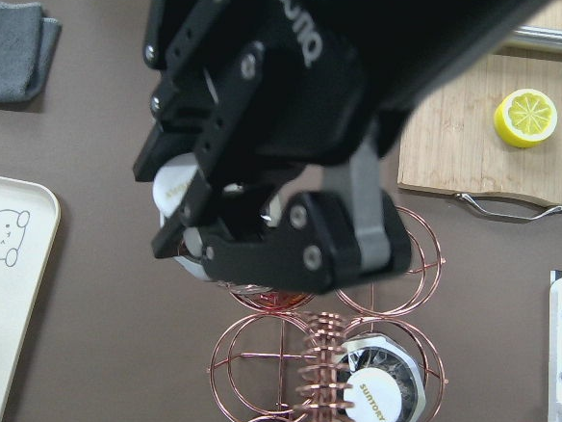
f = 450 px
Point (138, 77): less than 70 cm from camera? Yes.
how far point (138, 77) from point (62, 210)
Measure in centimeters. 17.1 cm.
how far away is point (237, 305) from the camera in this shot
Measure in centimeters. 46.0 cm.
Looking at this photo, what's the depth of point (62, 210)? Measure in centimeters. 48.2 cm.
